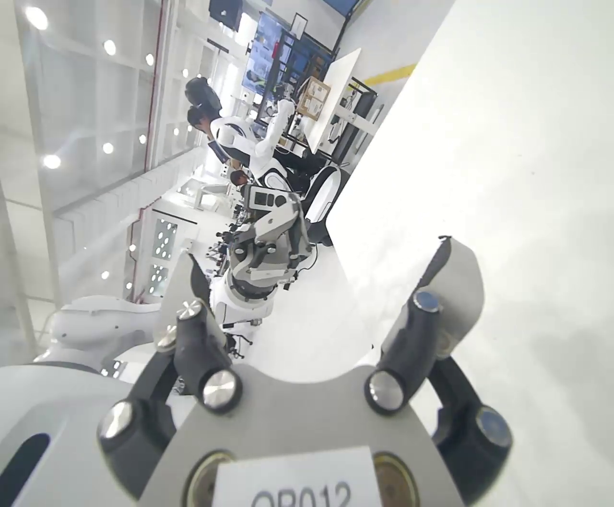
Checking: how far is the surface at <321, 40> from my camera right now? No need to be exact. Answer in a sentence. The estimated depth of the surface at <321, 40> from the camera is 431 centimeters.
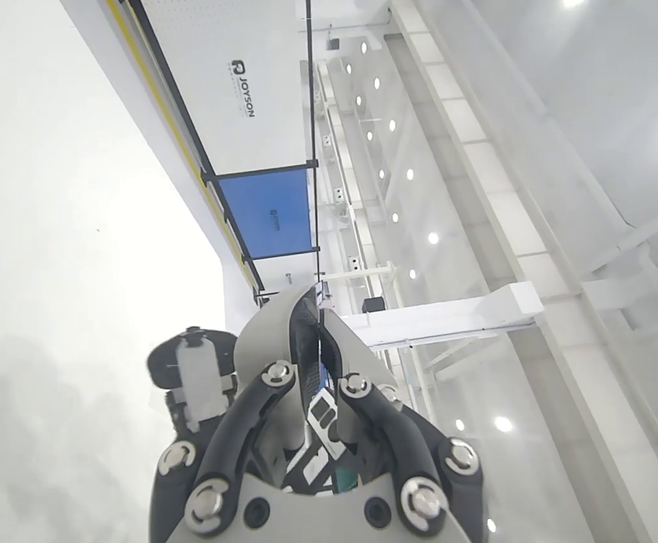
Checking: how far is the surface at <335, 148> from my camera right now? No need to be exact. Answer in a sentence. The estimated depth of the surface at <335, 148> from the camera is 612 centimeters.
